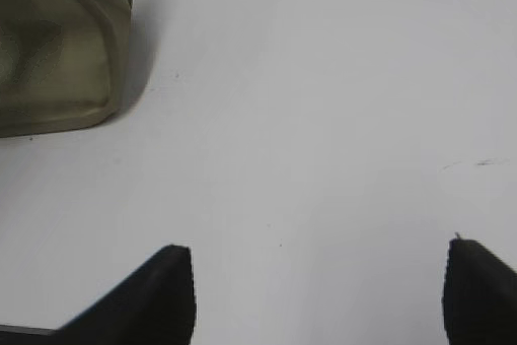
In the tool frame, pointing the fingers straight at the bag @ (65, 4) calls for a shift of 16.3 cm left and 4.1 cm up.
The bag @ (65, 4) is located 30.3 cm from the end effector's fingertips.
